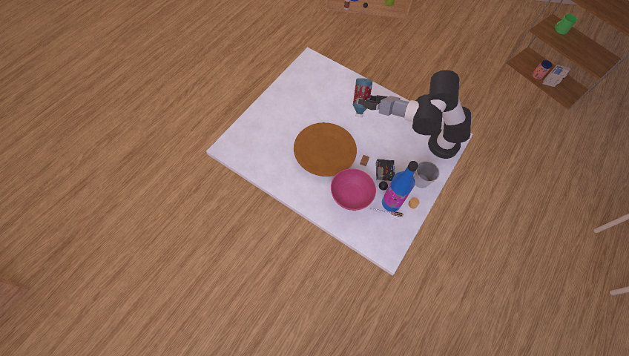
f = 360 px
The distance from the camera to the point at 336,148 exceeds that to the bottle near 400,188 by 0.3 metres.
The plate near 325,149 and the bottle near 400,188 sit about 0.4 metres from each other.
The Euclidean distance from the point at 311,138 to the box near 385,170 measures 0.3 metres.
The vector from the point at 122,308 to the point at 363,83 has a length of 1.7 metres.
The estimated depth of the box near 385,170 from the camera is 1.4 metres.
